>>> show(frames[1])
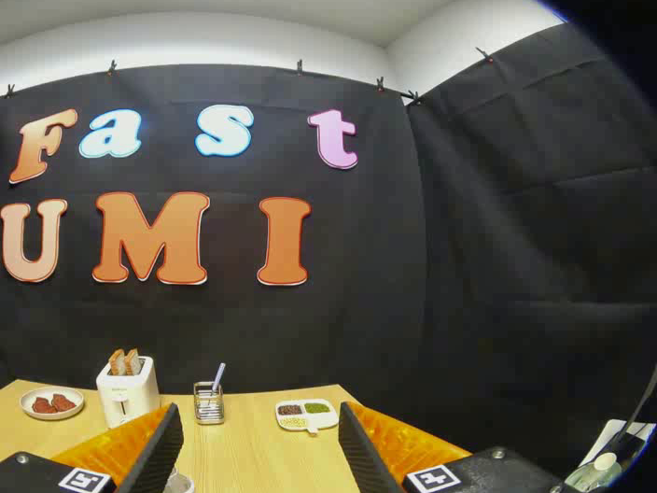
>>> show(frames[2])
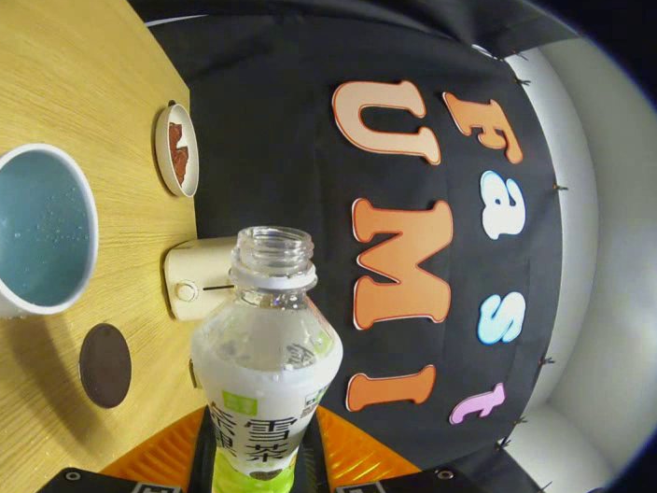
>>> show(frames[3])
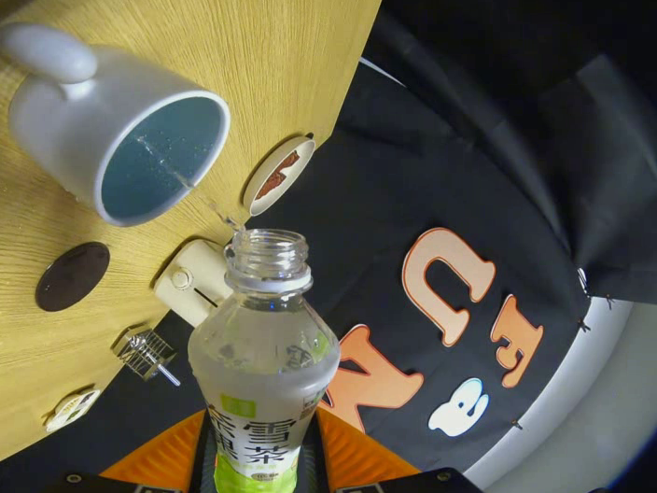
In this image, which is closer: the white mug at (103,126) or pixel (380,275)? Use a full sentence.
Looking at the white mug at (103,126) and pixel (380,275), the camera sits closer to the white mug at (103,126).
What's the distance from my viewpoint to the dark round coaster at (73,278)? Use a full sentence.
Seen from the camera, the dark round coaster at (73,278) lies at a depth of 230mm.
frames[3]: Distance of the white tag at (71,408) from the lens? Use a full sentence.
From where the picture was taken, the white tag at (71,408) is about 359mm away.
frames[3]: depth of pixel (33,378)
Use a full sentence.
Pixel (33,378) is at a depth of 234mm.
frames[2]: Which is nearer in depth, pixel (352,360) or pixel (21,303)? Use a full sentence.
In the depth comparison of pixel (352,360) and pixel (21,303), the closer one is pixel (21,303).
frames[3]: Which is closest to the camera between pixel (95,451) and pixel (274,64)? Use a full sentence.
Of pixel (95,451) and pixel (274,64), nearest the camera position is pixel (274,64).
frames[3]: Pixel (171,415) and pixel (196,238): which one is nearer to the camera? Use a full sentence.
From the camera's viewpoint, the closer of pixel (171,415) and pixel (196,238) is pixel (196,238).
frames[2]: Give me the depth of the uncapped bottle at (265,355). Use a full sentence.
The distance between the camera and the uncapped bottle at (265,355) comes out to 87mm.
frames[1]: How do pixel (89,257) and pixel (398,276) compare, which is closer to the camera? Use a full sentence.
In the depth comparison of pixel (89,257) and pixel (398,276), the closer one is pixel (89,257).
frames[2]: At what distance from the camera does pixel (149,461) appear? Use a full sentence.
The distance from the camera to pixel (149,461) is 67mm.
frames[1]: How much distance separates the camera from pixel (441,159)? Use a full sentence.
In camera coordinates, pixel (441,159) has a depth of 1067mm.
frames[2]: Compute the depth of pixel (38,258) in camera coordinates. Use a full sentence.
The z-distance from the camera to pixel (38,258) is 95mm.
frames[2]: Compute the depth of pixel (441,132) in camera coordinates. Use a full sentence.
From the lens, pixel (441,132) is about 835mm away.
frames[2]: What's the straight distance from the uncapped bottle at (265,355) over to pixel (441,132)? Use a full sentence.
The uncapped bottle at (265,355) and pixel (441,132) sit about 947mm from each other.
